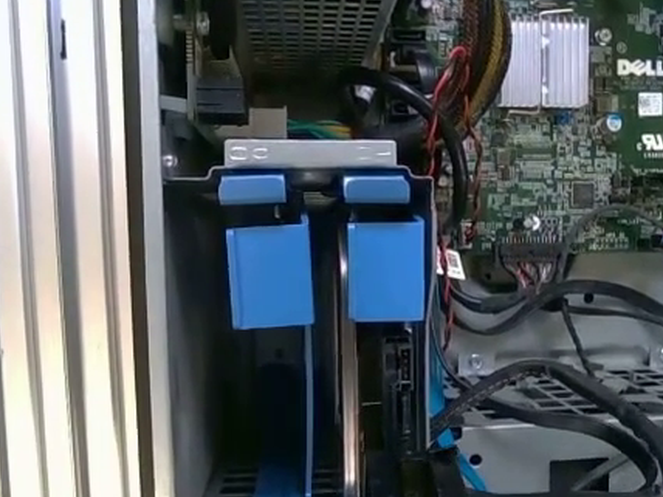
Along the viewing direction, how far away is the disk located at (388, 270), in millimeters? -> 161 mm
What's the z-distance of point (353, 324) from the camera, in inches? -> 6.5 in
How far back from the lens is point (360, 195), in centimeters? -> 15.9 cm
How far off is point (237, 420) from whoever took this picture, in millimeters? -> 275 mm
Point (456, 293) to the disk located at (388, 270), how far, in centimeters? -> 14.6 cm
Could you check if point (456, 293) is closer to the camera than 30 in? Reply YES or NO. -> YES
